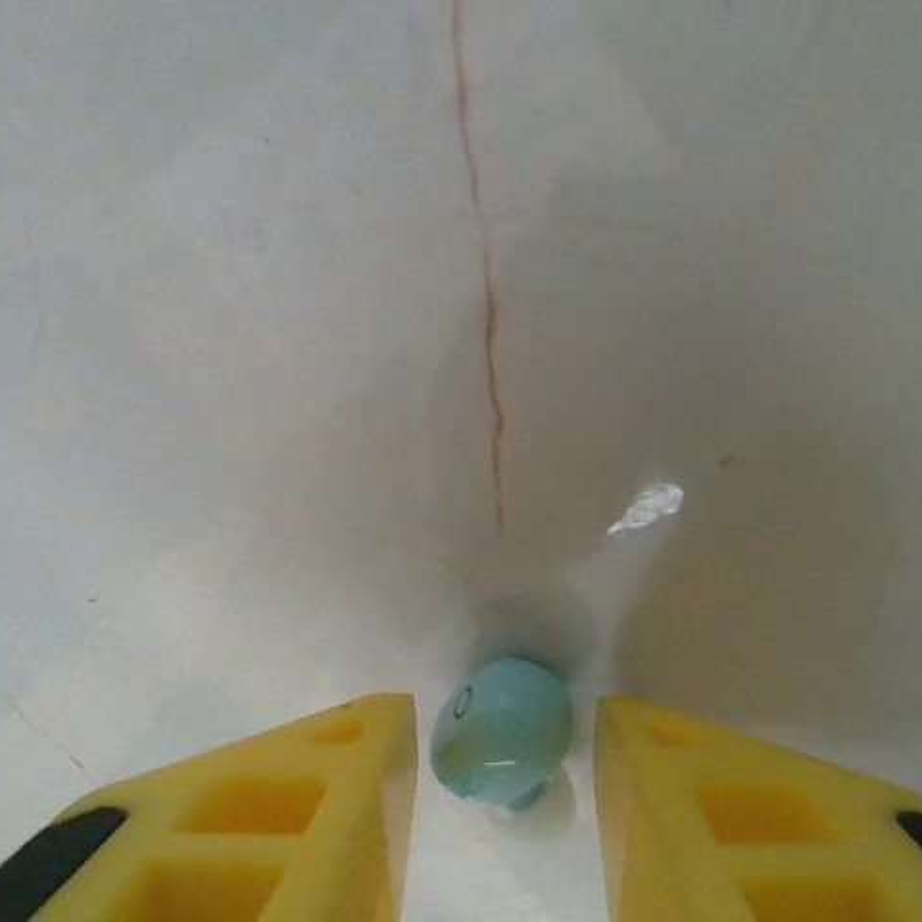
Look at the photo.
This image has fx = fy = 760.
If this photo were turned upside down, which would then appear higher in it: the thin brown crack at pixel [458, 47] or the light blue earbud at pixel [502, 734]?
the light blue earbud
Reading the image line by line, starting at the top like a page of text, which of the light blue earbud at pixel [502, 734] or the thin brown crack comes later?
the light blue earbud
If the camera were focused on the thin brown crack, would switching to the light blue earbud at pixel [502, 734] mean focusing nearer?
no
